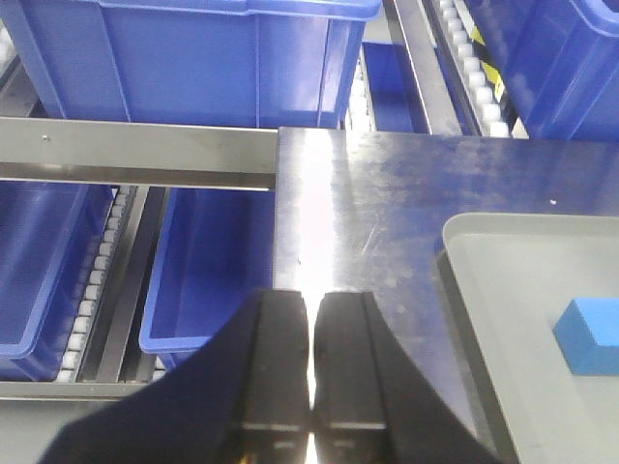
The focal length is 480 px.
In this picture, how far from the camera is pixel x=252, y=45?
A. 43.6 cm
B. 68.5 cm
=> A
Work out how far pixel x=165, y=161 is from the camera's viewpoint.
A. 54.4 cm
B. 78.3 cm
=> A
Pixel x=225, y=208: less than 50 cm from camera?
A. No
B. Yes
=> A
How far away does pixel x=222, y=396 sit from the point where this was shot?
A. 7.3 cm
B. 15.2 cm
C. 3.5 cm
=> A
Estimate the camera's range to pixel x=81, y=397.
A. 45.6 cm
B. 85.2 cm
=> B
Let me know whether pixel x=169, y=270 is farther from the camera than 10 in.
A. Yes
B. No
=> A
